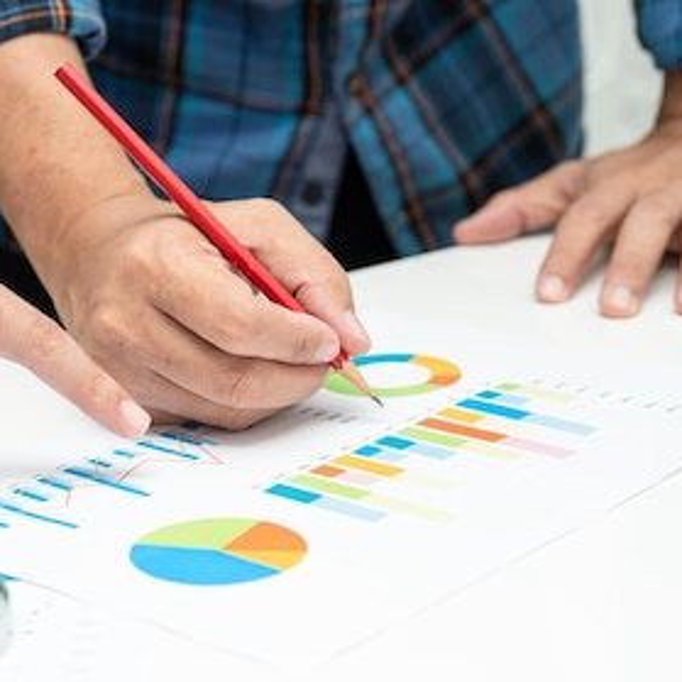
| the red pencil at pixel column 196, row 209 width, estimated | 0.7cm |
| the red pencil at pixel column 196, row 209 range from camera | 91.0cm |
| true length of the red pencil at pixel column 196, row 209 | 17.7cm |
